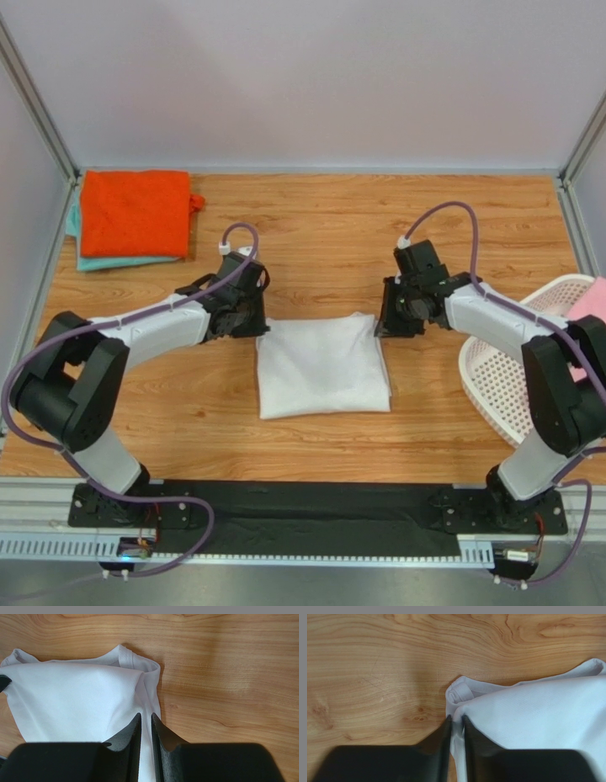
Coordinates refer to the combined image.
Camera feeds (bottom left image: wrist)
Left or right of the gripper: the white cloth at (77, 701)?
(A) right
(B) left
(B)

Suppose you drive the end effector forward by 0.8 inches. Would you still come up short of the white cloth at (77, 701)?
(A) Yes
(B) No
(A)

